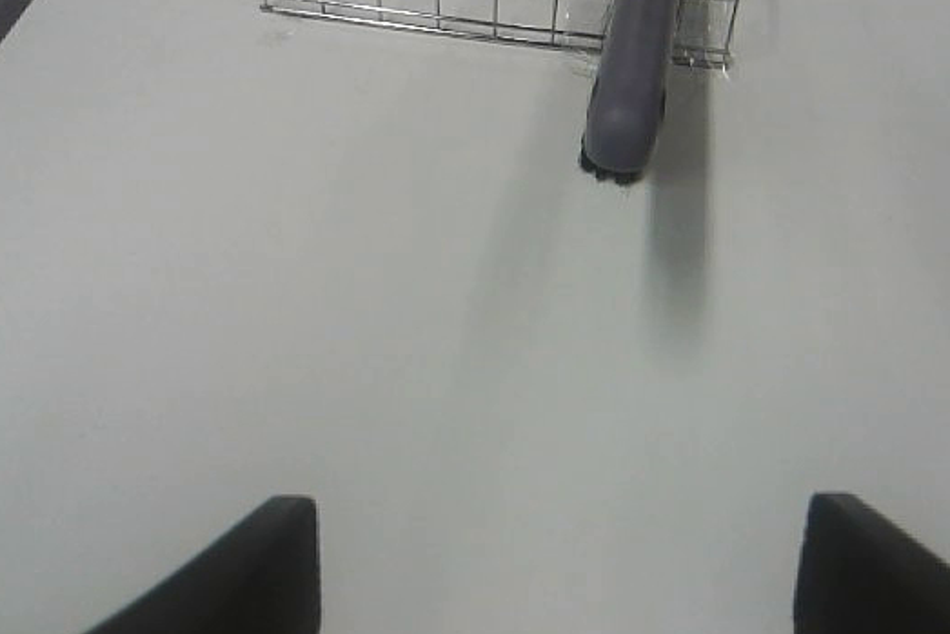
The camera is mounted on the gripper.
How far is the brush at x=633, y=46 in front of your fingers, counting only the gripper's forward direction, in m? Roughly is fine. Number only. 0.27
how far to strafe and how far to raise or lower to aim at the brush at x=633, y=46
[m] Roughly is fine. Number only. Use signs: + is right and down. 0.04, -0.05
